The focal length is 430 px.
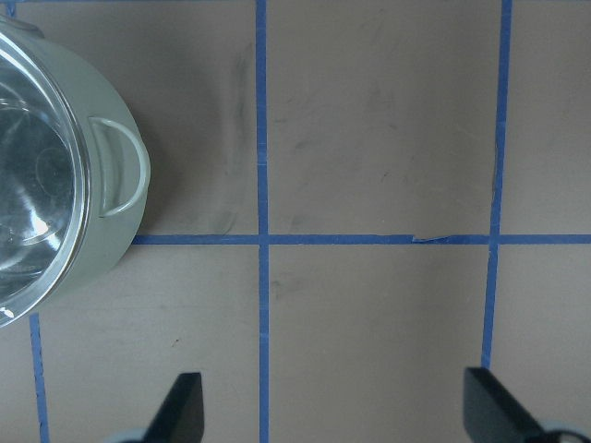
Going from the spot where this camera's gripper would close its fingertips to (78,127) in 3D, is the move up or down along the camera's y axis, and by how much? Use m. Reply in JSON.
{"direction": "up", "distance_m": 0.123}

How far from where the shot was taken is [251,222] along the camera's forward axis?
0.434 meters

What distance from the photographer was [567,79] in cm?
41.5

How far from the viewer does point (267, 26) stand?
16.08 inches

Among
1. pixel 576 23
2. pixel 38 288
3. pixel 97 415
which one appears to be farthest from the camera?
pixel 97 415

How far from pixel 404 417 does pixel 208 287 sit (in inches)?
10.01

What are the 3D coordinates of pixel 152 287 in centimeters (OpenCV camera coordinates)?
(-15.4, 7.2, 44.4)

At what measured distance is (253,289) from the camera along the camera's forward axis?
0.444 m

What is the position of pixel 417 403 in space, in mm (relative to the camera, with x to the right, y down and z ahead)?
(126, 200, 460)

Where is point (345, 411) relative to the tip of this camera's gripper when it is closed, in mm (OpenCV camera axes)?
(38, 149, 302)

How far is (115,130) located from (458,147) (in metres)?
0.313

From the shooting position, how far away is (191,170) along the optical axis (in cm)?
42.7

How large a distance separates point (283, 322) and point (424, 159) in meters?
0.221

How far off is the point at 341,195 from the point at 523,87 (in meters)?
0.206

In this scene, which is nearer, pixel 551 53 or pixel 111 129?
pixel 111 129

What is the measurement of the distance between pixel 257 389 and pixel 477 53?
410mm

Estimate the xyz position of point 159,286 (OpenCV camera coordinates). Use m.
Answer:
(-0.147, 0.071, 0.443)

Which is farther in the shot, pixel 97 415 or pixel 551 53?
pixel 97 415

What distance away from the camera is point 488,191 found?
429 mm

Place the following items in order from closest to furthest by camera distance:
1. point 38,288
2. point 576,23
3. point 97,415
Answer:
1. point 38,288
2. point 576,23
3. point 97,415

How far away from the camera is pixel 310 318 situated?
0.448m

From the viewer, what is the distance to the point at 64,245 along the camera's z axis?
0.305 meters

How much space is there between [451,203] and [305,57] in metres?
0.205

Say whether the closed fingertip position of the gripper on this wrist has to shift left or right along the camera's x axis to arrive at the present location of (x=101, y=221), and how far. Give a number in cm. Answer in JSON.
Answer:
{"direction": "left", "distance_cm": 15.8}

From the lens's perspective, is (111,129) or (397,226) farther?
(397,226)

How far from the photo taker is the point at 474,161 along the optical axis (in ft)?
1.396

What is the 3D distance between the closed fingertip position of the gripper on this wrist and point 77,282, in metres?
0.257
